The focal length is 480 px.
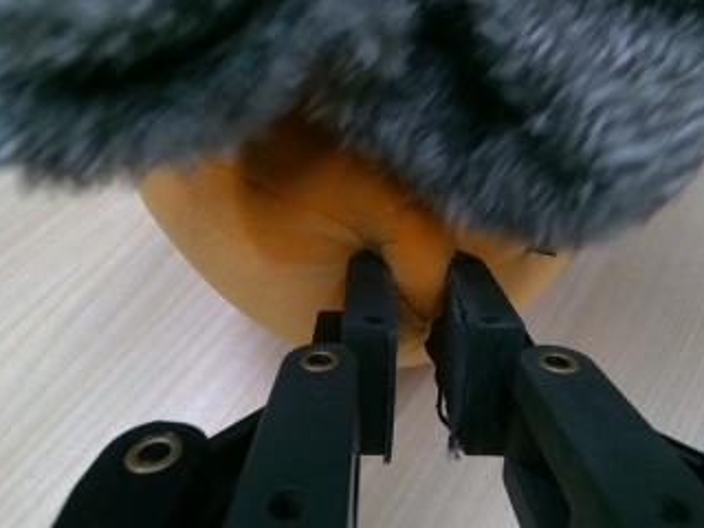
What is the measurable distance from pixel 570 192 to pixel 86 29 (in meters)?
0.062

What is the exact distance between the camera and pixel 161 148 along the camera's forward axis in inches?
2.51

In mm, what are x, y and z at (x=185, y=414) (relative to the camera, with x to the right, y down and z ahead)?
(-61, 56, 179)

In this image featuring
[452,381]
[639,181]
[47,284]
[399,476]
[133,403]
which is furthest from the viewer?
[47,284]

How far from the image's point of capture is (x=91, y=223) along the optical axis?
0.233 meters

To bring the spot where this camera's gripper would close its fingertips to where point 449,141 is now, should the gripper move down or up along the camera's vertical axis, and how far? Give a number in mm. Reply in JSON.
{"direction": "up", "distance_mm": 26}

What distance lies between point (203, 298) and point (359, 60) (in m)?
0.156

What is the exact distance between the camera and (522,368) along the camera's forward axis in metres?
0.069

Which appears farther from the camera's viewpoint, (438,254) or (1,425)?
(1,425)

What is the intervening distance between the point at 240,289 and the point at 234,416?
3.17 inches

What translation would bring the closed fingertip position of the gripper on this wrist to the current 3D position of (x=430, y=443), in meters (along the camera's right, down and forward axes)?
(0.013, 0.055, 0.052)

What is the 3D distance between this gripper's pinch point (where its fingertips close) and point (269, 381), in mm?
91

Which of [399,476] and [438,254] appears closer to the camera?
[438,254]

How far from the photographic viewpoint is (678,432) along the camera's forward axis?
15.8cm

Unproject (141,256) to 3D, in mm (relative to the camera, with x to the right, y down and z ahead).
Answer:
(-95, -3, 220)

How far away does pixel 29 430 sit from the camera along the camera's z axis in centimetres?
18.1

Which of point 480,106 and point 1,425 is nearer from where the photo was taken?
point 480,106

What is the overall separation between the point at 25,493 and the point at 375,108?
18.2 centimetres

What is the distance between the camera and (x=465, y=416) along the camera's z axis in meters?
0.078

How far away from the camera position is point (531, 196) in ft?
0.218

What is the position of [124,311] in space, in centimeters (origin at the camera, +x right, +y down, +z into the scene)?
(-9.6, 2.0, 20.5)

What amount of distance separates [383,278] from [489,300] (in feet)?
0.065

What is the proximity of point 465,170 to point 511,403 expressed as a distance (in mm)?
38

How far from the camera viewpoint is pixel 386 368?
0.076m

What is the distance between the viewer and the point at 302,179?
3.77 inches

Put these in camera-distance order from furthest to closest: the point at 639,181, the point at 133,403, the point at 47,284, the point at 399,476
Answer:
1. the point at 47,284
2. the point at 133,403
3. the point at 399,476
4. the point at 639,181

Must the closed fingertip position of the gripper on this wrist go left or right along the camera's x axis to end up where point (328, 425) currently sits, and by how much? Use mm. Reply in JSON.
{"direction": "left", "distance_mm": 17}
